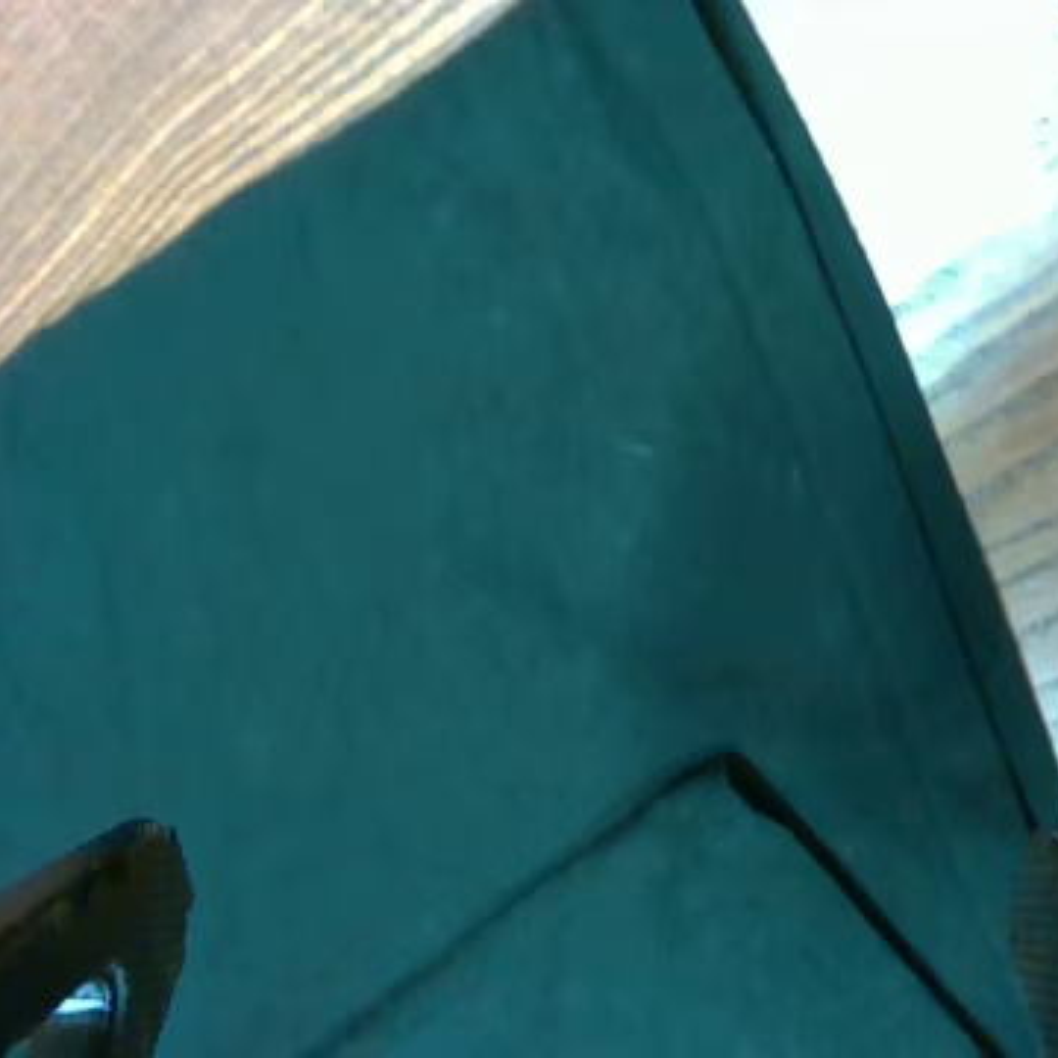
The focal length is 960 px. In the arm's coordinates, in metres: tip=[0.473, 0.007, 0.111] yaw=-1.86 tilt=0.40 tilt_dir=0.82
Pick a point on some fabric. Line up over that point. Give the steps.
Fabric: at (439, 518)
Where the gripper would land: (795, 561)
Error right in the picture ≈ -0.086 m
Error up in the picture ≈ 0.002 m
Picture right, in the arm's axes = (cos(yaw), sin(yaw)) = (cos(-1.86), sin(-1.86)) = (-0.285, -0.958)
Picture up, in the arm's axes = (-sin(yaw), cos(yaw)) = (0.958, -0.285)
Move = error right × picture right + error up × picture up = -0.086 × (-0.285, -0.958) + 0.002 × (0.958, -0.285) = (0.026, 0.082) m
New position = tip + move = (0.473, 0.007) + (0.026, 0.082) = (0.499, 0.089) m
Distance to move = √(0.026² + 0.082²) = 0.086 m
Lined up to begin with (within 0.02 m)? 0.086 ≥ 0.02, so no
